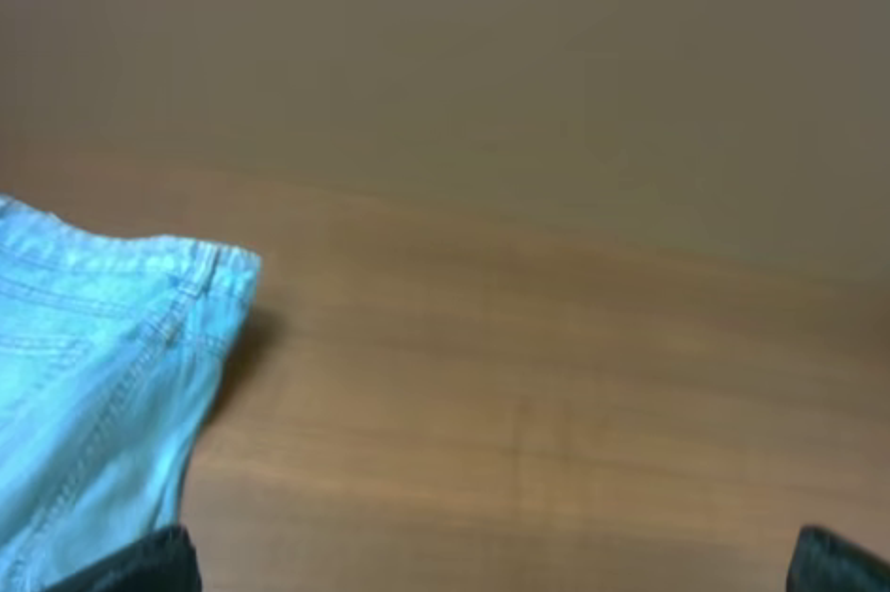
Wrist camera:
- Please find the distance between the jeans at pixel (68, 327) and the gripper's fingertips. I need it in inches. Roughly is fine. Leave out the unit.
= 14
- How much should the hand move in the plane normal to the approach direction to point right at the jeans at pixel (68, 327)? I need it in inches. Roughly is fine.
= 10 left, then 3 down
